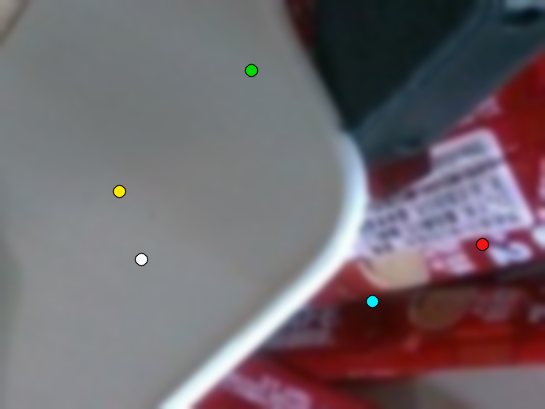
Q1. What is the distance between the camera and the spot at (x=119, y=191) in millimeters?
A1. 122

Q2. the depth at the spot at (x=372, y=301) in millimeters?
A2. 190

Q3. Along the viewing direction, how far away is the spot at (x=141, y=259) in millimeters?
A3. 108

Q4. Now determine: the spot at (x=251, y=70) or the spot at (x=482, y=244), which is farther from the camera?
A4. spot at (x=482, y=244)

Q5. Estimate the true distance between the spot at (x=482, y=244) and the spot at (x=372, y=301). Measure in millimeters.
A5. 41

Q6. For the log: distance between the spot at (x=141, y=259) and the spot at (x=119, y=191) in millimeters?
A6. 18

